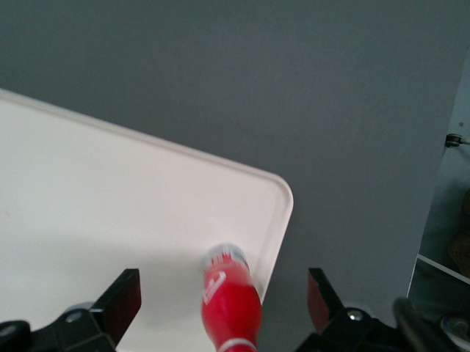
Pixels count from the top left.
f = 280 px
what's the in-plane offset to the bottle at (230, 303) from the tool tip's line
Answer in cm. Round it.
0 centimeters to the right, then 6 centimeters down
How much more forward travel do the fingers need to be level with the tray at (110, 220)? Answer in cm. Round it.
16 centimeters
What's the distance from my viewpoint to the bottle at (230, 303)? Answer in cm. Round it.
22 centimeters
